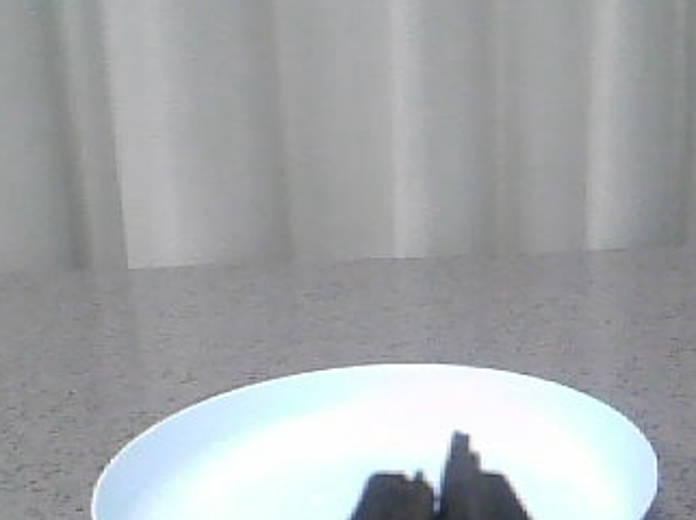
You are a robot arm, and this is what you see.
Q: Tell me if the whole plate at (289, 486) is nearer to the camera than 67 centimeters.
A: Yes
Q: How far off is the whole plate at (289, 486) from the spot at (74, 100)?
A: I get 41.8 centimeters.
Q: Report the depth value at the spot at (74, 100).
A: Somewhere near 73.0 centimeters.
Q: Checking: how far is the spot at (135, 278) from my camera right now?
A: It's roughly 71.1 centimeters from the lens.
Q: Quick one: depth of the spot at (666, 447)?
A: Around 40.0 centimeters.
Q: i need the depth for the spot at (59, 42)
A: Close to 72.2 centimeters.
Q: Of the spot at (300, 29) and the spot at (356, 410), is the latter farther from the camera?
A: No
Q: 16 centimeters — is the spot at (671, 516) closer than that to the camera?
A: No
